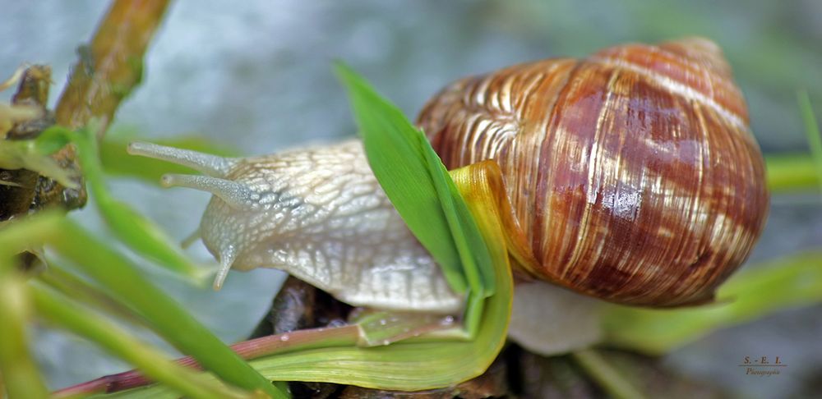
How far is the point at (702, 217) from me, looking through this camera? A rough figure will do. Tell me briefly.
Answer:
0.13 m from the camera.
What's the range from the camera to the point at (699, 73)? A rough figure will do. Tell me briefly.
Answer:
Close to 0.14 m.
Determine the distance from the point at (702, 217) to the green grass blade at (404, 172). A rough figure will do. Tell me briefly.
Answer:
About 0.04 m, straight-line.
How far does the point at (694, 136) sit from the point at (587, 231)? A rough figure will do. Tell me briefly.
Answer:
Straight line: 0.02 m.
What's the z-distance of the green grass blade at (404, 172) from the camera? A rough figure will do. Tell me briefly.
Answer:
That's 0.12 m.
What depth would a depth sensor at the camera report for the point at (694, 136)? A rough figure will do. Tell me briefly.
Answer:
The depth is 0.13 m.
Please tell me the depth of the point at (587, 231) as seen from the camera. A rough figure will do. Tell me briefly.
Answer:
About 0.13 m from the camera.
